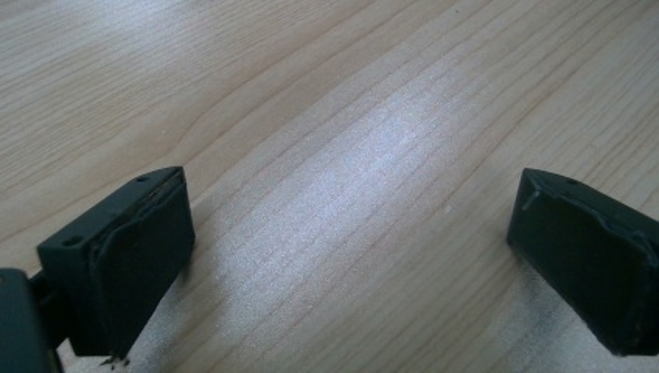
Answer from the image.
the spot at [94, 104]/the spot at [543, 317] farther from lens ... spot at [94, 104]
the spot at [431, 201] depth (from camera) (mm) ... 105
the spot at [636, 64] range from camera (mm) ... 128
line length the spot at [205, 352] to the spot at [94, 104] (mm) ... 91
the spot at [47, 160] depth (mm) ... 107
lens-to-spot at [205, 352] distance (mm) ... 87
